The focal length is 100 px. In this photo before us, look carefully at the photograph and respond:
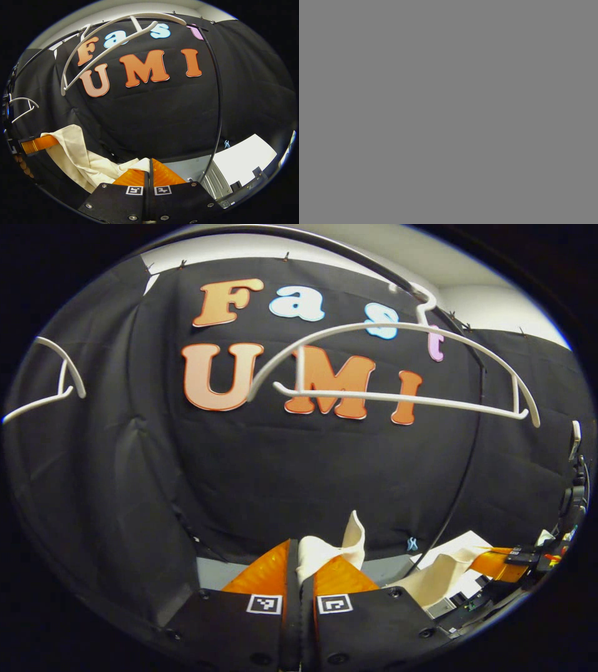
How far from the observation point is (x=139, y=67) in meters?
0.708

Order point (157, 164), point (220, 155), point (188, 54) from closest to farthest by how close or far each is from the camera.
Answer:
point (157, 164) < point (220, 155) < point (188, 54)

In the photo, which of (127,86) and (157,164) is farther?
(127,86)

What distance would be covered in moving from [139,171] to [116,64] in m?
0.843

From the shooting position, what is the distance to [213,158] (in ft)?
1.540

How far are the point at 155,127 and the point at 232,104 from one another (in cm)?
89.2

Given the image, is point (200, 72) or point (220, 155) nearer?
point (220, 155)

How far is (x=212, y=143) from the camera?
98.5 cm

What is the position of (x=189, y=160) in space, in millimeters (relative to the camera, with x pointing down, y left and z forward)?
(696, -520, 1057)

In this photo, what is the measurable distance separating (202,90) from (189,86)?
0.430ft

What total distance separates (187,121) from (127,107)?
564 mm

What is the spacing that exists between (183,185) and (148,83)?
77.1cm

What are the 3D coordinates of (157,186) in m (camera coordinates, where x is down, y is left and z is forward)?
(0.080, -0.007, 0.069)

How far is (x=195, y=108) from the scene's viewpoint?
81.9 cm

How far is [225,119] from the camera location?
86.5 cm

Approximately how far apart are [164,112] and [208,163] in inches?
22.88

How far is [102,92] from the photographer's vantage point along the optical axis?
0.795m

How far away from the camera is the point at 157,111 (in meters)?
0.846

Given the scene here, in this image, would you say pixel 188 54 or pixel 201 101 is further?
pixel 201 101

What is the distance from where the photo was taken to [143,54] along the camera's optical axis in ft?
2.187

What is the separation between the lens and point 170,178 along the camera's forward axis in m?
0.082

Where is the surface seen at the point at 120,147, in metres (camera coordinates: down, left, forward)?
(0.457, 0.327, 1.048)

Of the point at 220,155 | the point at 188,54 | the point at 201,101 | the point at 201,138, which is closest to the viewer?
the point at 220,155
